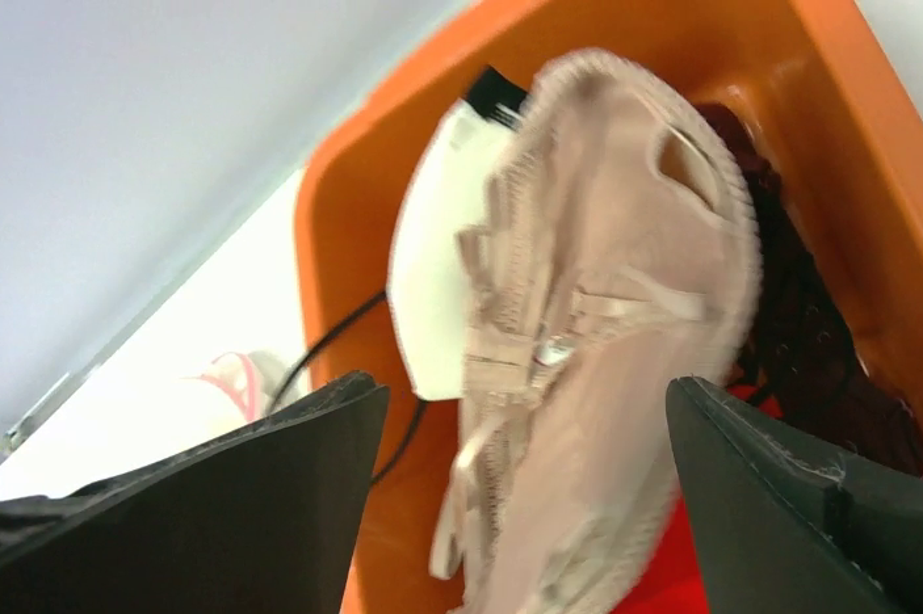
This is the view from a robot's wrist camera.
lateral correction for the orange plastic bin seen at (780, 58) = right
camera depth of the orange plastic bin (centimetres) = 24.2
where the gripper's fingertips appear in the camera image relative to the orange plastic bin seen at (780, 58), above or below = below
